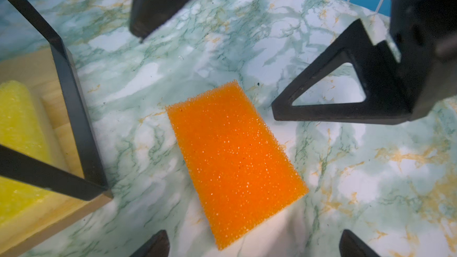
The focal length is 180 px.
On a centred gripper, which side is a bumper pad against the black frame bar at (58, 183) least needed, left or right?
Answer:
Right
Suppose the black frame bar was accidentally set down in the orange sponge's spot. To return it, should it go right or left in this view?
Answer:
Left
